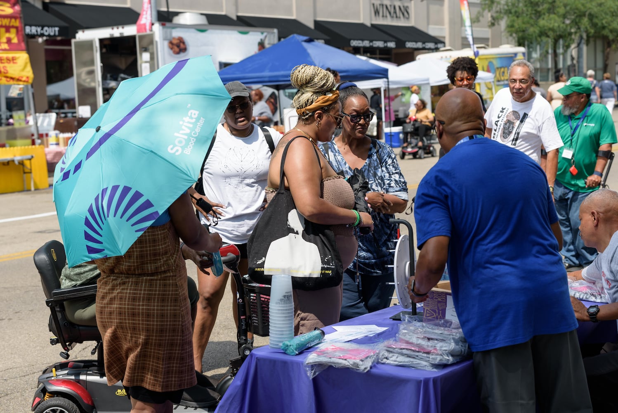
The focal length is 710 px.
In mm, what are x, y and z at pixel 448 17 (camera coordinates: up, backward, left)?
(10193, -38469, -7542)

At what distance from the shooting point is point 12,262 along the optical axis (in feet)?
29.8

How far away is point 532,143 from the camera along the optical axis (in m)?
6.42

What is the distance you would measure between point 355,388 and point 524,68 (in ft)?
14.1

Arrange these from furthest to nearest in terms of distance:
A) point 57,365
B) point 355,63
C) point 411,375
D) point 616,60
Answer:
point 616,60, point 355,63, point 57,365, point 411,375

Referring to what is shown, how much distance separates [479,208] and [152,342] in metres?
1.55

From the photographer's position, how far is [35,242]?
1035cm

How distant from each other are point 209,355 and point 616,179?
10.1 meters

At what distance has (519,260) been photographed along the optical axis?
2.68 m

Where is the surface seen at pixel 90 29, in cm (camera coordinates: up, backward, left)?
(446, -1800, 553)

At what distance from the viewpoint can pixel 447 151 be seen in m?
2.91

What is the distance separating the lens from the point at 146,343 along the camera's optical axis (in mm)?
3188

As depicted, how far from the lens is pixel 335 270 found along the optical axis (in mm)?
3510

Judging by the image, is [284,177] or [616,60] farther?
[616,60]

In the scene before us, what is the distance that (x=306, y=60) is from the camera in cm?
1262

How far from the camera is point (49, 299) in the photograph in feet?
13.3

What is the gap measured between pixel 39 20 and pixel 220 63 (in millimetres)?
7979

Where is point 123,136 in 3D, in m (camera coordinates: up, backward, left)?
(0.29, -2.98, 0.78)

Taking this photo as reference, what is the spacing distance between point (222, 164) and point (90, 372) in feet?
5.15

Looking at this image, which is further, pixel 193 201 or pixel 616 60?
pixel 616 60

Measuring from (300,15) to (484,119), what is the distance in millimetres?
28624

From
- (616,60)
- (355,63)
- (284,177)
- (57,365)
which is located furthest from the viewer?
(616,60)
